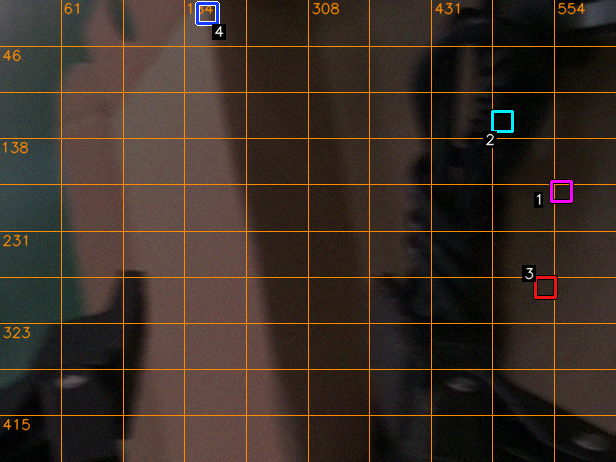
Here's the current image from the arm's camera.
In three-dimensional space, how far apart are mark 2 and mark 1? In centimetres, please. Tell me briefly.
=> Just about 3.1 cm.
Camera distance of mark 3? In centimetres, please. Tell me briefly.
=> 23.2 cm.
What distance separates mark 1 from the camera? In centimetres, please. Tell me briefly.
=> Estimated at 22.6 cm.
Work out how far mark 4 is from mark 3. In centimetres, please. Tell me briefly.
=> They're about 15.7 cm apart.
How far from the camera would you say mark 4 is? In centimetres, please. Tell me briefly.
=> Roughly 25.6 cm.
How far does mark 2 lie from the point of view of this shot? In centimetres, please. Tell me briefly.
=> I'd estimate 21.8 cm.
